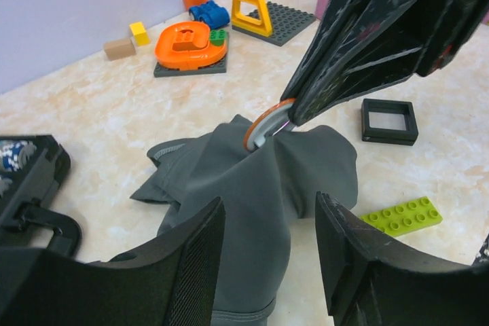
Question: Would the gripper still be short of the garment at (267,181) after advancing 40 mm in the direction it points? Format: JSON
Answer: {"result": false}

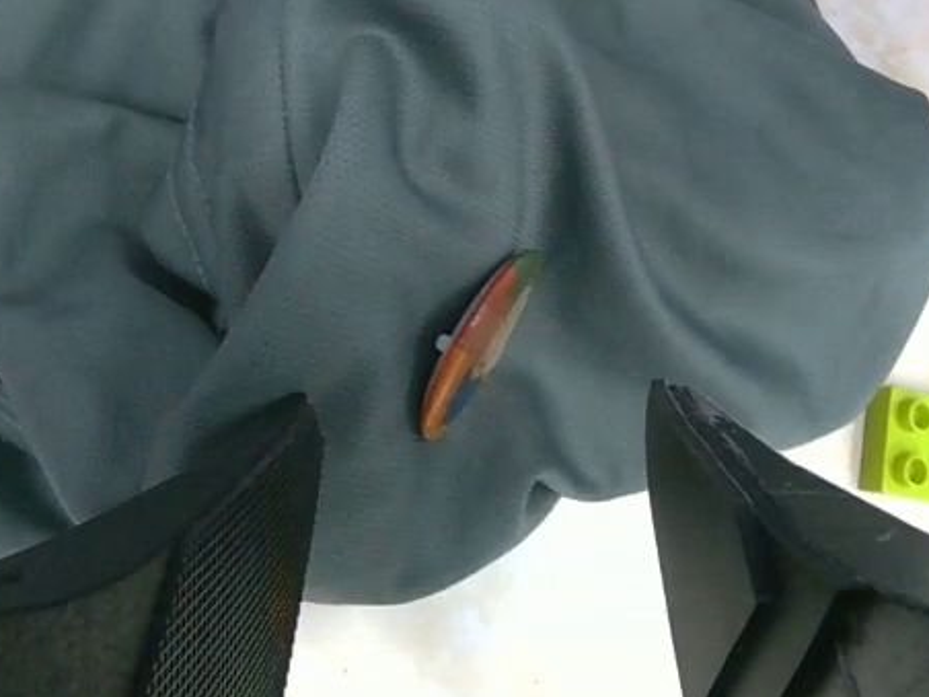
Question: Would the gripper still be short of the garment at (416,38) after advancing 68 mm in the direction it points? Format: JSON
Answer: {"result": false}

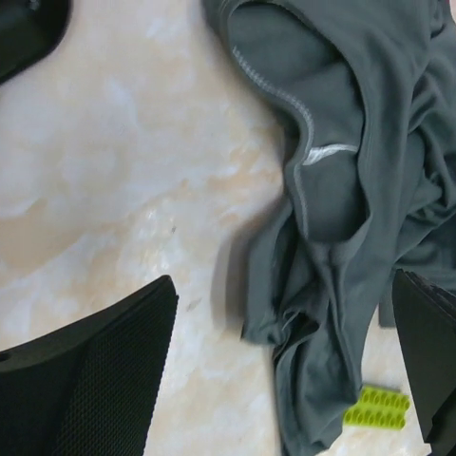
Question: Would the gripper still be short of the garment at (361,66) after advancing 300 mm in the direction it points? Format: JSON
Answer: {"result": false}

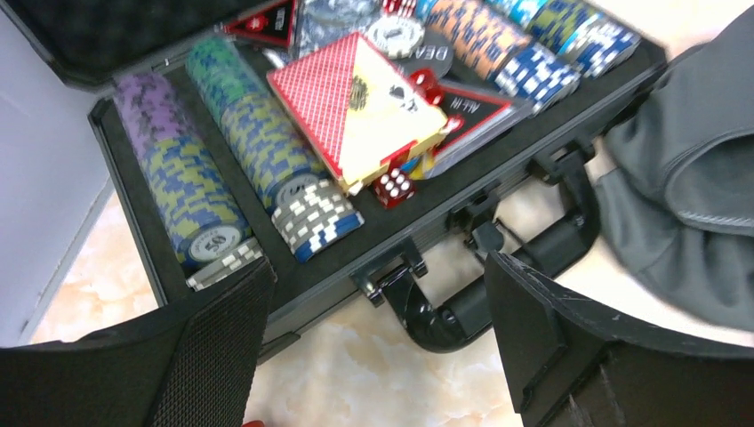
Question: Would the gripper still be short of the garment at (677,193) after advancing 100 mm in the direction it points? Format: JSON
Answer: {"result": false}

